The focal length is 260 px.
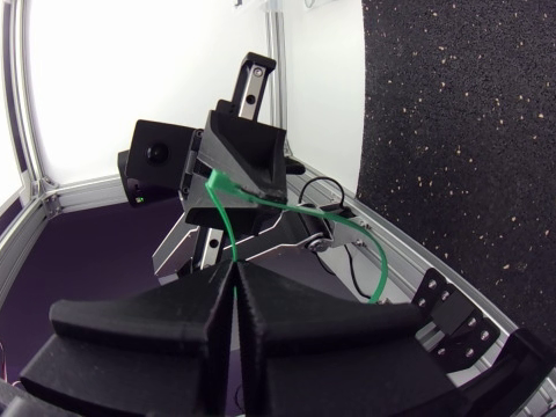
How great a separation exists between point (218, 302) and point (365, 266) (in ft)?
1.770

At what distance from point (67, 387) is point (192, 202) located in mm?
125

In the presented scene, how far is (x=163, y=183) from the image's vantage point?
177 millimetres

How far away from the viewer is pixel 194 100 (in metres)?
0.666

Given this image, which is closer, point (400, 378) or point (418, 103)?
point (400, 378)

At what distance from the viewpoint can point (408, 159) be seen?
375 mm

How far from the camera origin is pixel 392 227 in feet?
1.431

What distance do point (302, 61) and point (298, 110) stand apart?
13.8 cm

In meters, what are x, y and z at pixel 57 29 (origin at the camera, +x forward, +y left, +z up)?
(0.390, 0.572, 0.486)

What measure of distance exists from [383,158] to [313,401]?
0.447 metres

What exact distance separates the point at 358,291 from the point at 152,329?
0.594m

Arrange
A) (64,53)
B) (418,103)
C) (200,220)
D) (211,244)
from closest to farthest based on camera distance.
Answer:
(200,220)
(211,244)
(418,103)
(64,53)

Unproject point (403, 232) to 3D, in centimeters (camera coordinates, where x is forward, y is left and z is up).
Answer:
(41.3, -21.6, -4.2)

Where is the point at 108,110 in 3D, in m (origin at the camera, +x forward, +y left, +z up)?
(0.574, 0.456, 0.268)

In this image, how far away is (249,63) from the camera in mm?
154

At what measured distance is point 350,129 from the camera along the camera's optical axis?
507mm

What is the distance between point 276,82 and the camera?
70.4 centimetres

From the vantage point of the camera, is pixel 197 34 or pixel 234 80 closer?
pixel 197 34

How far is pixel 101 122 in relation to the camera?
1.900ft

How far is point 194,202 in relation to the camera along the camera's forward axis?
0.142 m

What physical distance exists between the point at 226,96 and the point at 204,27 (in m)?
0.218

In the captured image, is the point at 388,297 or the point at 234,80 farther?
the point at 234,80

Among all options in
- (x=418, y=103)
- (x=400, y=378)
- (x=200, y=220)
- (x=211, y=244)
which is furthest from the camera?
(x=418, y=103)
